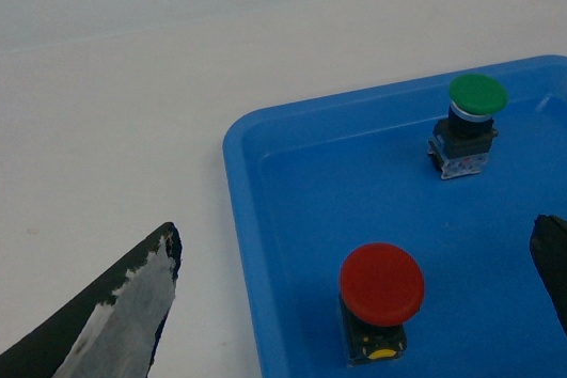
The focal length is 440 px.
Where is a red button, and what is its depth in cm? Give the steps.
Position in the image: (380, 277)
Edges: (350, 253), (412, 315)
Apparent span = sqrt((412 - 350)**2 + (315 - 253)**2) = 88 px
True span ~ 3.7 cm
Depth = focal length * true span / apparent span = 440 * 3.7 / 88 = 18.5 cm
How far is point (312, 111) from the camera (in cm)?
33.9
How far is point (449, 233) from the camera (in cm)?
29.4
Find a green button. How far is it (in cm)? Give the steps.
Position in the image: (479, 95)
Edges: (450, 94), (506, 94)
Apparent span = 506 - 450 = 56 px
True span ~ 3.7 cm
Depth = focal length * true span / apparent span = 440 * 3.7 / 56 = 29.1 cm
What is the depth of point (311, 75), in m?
0.423
